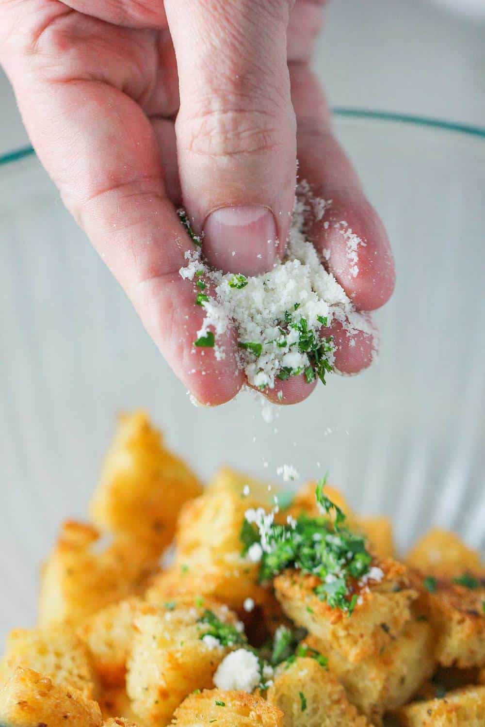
Before I do anything, I need to know how wide the toasted bread cube at pixel column 142, row 486 is. I need it in cm. Answer: 2.4
Before I do anything, I need to know how wide the crouton at pixel column 365, row 615 is. I need it in cm. Answer: 2.3
Which is nearer to us in this shot, the toasted bread cube at pixel column 142, row 486 or the cheese crumb at pixel column 238, row 671? Answer: cheese crumb
